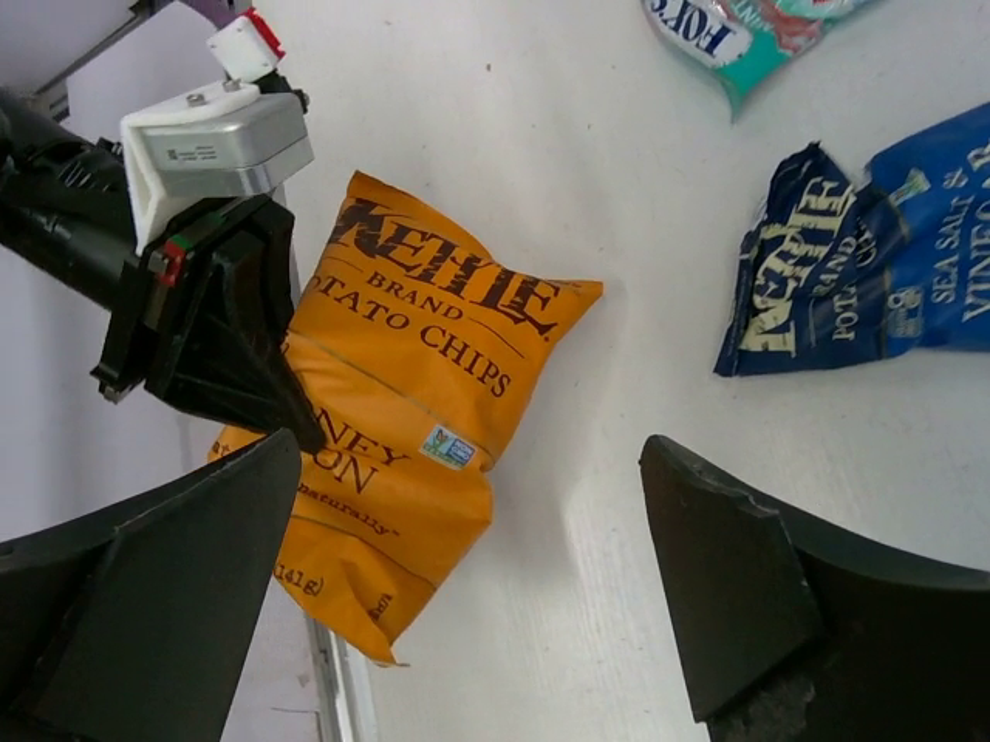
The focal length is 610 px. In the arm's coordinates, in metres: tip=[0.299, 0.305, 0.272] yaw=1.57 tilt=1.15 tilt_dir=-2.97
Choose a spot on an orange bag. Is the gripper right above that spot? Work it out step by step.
Orange bag: pixel (421, 343)
Spot straight below the gripper: (629, 494)
Error right in the picture ≈ -0.080 m
Error up in the picture ≈ 0.069 m
Picture right, in the arm's axes = (cos(yaw), sin(yaw)) = (cos(1.57), sin(1.57)) = (0.001, 1.000)
Picture up, in the arm's axes = (-sin(yaw), cos(yaw)) = (-1.000, 0.001)
Move = error right · picture right + error up · picture up = -0.080 · (0.001, 1.000) + 0.069 · (-1.000, 0.001) = (-0.069, -0.080) m
Target = tip + move = (0.299, 0.305) + (-0.069, -0.080) = (0.230, 0.225) m
Distance to move = √((-0.069)² + (-0.080)²) = 0.106 m
Lined up (within 0.02 m)? 0.106 ≥ 0.02, so no
